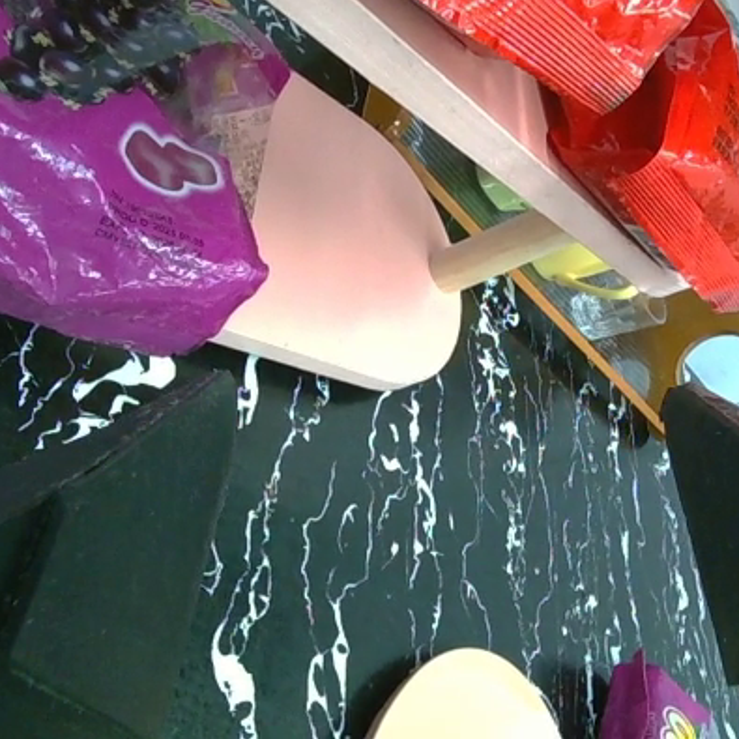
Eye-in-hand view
I need the approach-axis distance from the fingertips to the orange bag @ column 698, row 161. 3.6 inches
Where's the orange bag @ column 698, row 161 relative to the claw, left or right? right
Where is the purple candy bag @ column 51, row 180 left-right relative to the gripper fingers, and how far? left: 4.4 inches
Given the gripper's current pointing direction, how far ahead of the fingertips is the purple candy bag @ column 51, row 180? 2.8 inches
